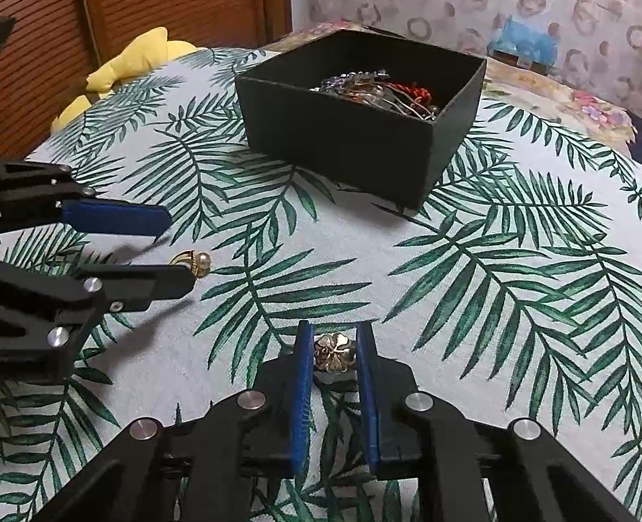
camera-to-yellow plush toy @ (x=131, y=61) distance = 56.4 cm
camera-to-bed @ (x=563, y=97) distance = 92.7 cm
camera-to-spot at pixel (x=268, y=320) distance = 15.3 cm
camera-to-spot at pixel (x=72, y=344) distance = 9.2 cm
camera-to-spot at pixel (x=192, y=106) distance = 29.2 cm
